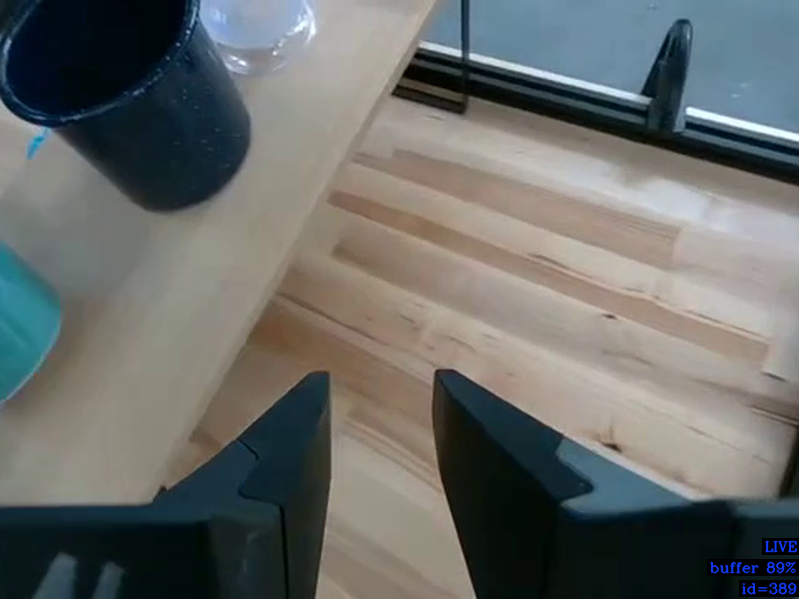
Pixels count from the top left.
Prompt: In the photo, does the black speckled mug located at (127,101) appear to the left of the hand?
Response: yes

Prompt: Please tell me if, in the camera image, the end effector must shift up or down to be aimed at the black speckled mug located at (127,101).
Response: up

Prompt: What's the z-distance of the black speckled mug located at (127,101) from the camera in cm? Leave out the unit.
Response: 22.0

